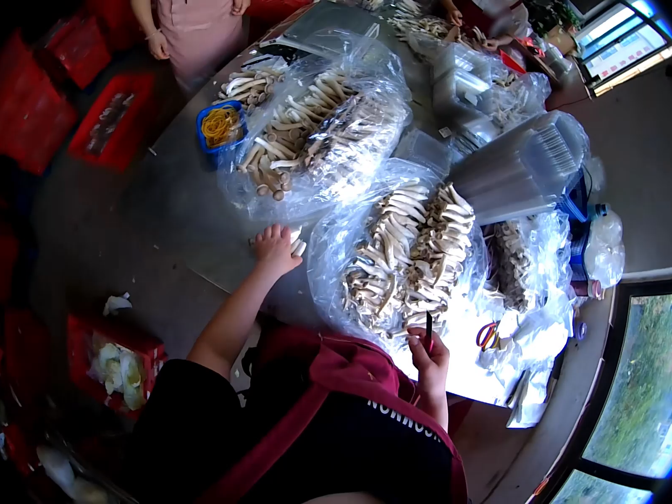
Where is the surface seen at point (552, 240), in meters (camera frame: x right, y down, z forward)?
(0.666, -0.036, 0.585)

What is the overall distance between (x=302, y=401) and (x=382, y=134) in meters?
0.556

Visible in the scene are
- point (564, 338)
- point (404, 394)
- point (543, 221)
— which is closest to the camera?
point (404, 394)

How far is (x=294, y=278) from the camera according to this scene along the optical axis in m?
0.609

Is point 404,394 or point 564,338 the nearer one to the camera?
point 404,394

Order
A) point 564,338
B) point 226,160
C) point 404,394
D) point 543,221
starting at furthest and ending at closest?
point 564,338 > point 543,221 > point 226,160 > point 404,394

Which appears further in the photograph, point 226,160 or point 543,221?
point 543,221

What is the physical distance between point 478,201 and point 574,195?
0.690m

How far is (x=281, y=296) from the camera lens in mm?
605

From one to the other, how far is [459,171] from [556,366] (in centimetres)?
104.1

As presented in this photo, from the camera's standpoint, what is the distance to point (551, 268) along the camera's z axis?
622mm

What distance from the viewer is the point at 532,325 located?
2.444 feet

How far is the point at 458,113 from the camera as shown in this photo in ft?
2.190

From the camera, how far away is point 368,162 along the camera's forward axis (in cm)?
57.3

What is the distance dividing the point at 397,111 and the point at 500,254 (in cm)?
53.9

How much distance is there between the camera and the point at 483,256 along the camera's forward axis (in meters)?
0.671

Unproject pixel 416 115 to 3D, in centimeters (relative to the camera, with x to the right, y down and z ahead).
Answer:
(27.4, -46.7, 76.1)

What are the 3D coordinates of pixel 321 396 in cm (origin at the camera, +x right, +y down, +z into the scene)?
(-1.4, 13.6, 21.6)

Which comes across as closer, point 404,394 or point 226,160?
point 404,394

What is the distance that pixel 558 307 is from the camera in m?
0.735

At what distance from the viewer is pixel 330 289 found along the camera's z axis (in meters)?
0.584

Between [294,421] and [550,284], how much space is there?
2.802 feet

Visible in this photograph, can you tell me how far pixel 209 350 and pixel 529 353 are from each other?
0.987 metres
